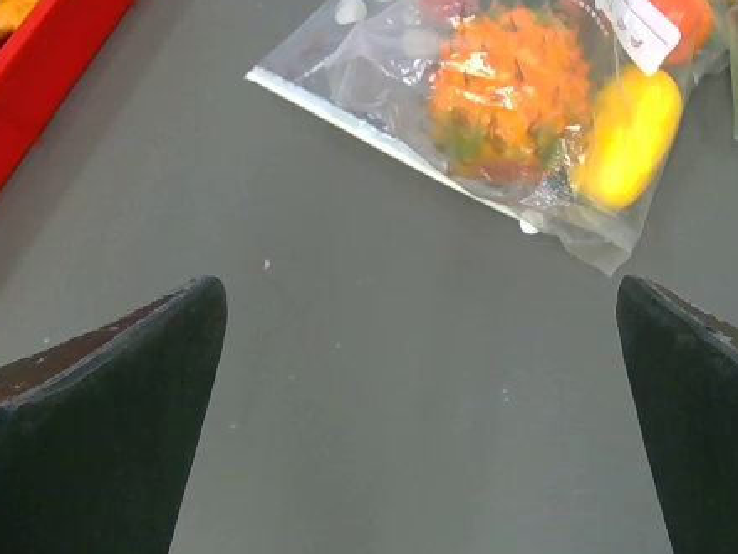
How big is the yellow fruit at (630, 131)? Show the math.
True size ≈ 8.8 cm
Edge pixels: (606, 206), (649, 75)
Size in pixels = √((649 − 606)² + (206 − 75)²) = 138 px
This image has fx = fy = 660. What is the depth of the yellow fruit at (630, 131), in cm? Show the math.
Depth = focal length × true size / size in pixels = 660 × 8.8 / 138 = 42.1 cm
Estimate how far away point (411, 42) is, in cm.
49.4
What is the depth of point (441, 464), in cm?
38.5
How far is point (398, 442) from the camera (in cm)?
39.3
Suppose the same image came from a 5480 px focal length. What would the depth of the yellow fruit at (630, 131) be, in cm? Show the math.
Depth = focal length × true size / size in pixels = 5480 × 8.8 / 138 = 349.4 cm
